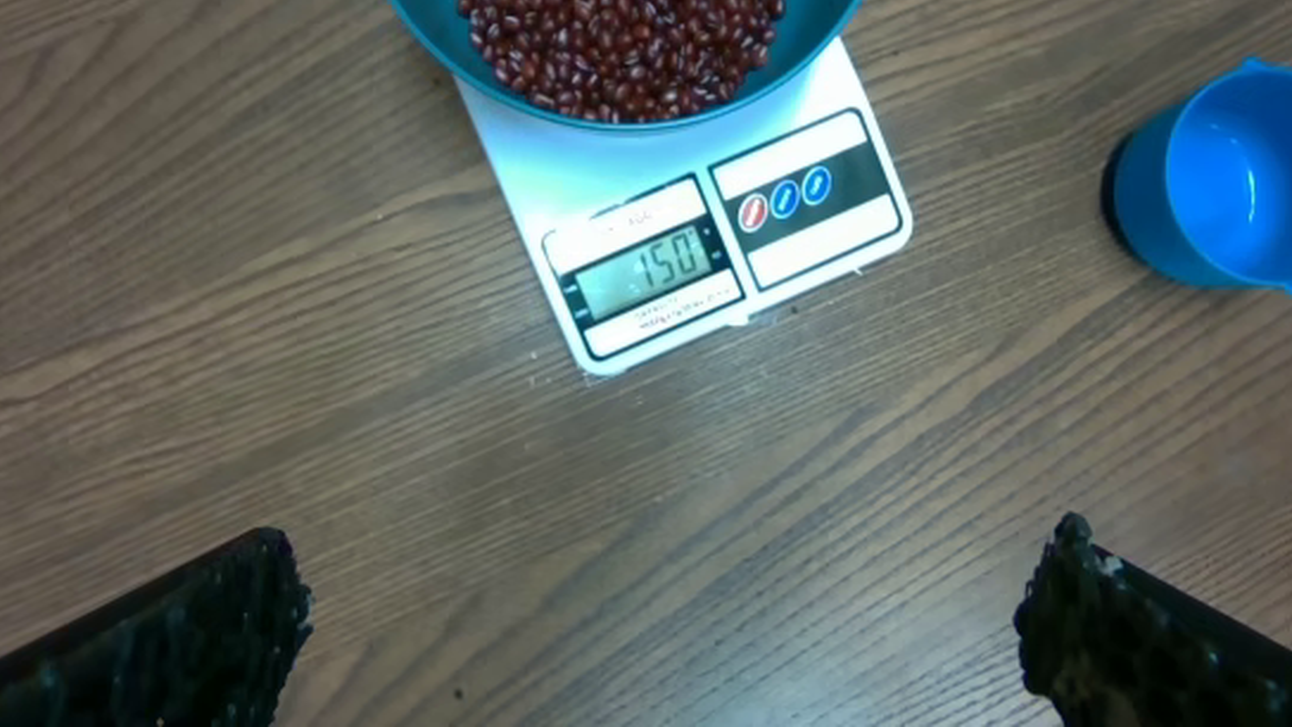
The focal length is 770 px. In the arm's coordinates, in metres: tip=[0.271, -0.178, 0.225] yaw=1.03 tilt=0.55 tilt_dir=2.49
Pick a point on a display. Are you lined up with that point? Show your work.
Display: pixel (644, 267)
Spot straight below the gripper: (639, 429)
Offset right in the picture: about 0.001 m
Offset up in the picture: about 0.067 m
Picture right, in the arm's axes = (cos(yaw), sin(yaw)) = (cos(1.03), sin(1.03)) = (0.515, 0.857)
Picture up, in the arm's axes = (-sin(yaw), cos(yaw)) = (-0.857, 0.515)
Move = offset right * picture right + offset up * picture up = 0.001 * (0.515, 0.857) + 0.067 * (-0.857, 0.515) = (-0.057, 0.035) m
Goal = tip + move = (0.271, -0.178) + (-0.057, 0.035) = (0.214, -0.143) m
Length of the move = sqrt((-0.057)^2 + 0.035^2) = 0.067 m
Lined up (within 0.02 m)? 0.067 >= 0.02, so no
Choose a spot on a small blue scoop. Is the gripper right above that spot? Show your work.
Small blue scoop: pixel (1243, 179)
Spot straight below the gripper: (639, 429)
Offset right in the picture: about 0.274 m
Offset up in the picture: about 0.115 m
Picture right, in the arm's axes = (cos(yaw), sin(yaw)) = (cos(1.03), sin(1.03)) = (0.515, 0.857)
Picture up, in the arm's axes = (-sin(yaw), cos(yaw)) = (-0.857, 0.515)
Move = offset right * picture right + offset up * picture up = 0.274 * (0.515, 0.857) + 0.115 * (-0.857, 0.515) = (0.043, 0.294) m
Goal = tip + move = (0.271, -0.178) + (0.043, 0.294) = (0.314, 0.116) m
Length of the move = sqrt(0.043^2 + 0.294^2) = 0.297 m
Lined up (within 0.02 m)? 0.297 >= 0.02, so no
